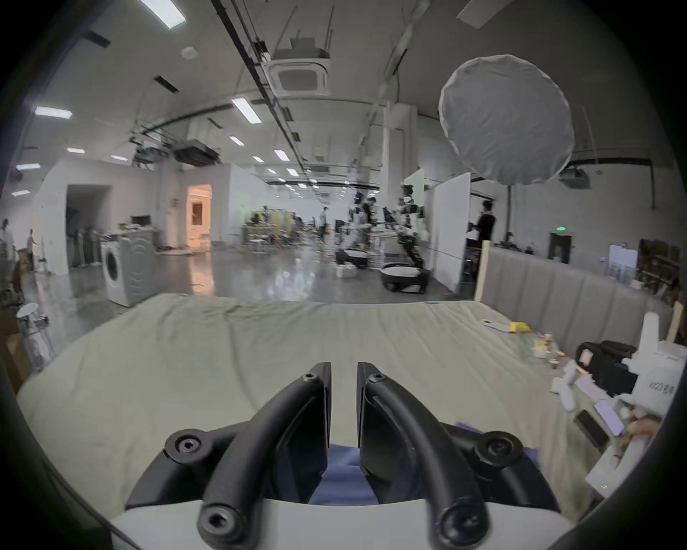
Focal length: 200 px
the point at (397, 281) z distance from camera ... 2.7 m
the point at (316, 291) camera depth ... 2.8 m
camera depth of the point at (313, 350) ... 0.6 m
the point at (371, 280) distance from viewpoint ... 3.4 m
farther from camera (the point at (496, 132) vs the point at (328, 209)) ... the point at (328, 209)
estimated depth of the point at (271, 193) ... 6.8 m
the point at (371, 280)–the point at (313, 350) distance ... 2.8 m
